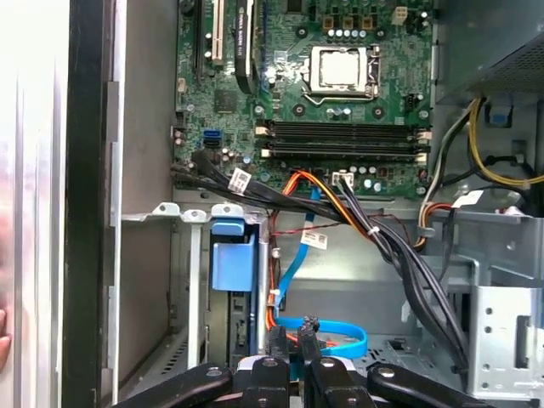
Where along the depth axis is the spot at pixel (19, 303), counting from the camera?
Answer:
~35.5 cm
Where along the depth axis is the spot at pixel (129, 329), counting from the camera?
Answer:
~23.5 cm
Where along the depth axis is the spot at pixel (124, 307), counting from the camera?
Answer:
~22.9 cm
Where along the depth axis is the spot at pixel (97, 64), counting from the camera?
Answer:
~17.0 cm
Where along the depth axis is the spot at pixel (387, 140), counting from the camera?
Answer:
~31.5 cm
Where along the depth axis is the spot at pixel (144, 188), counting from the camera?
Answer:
~26.3 cm
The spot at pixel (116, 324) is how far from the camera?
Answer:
~17.8 cm
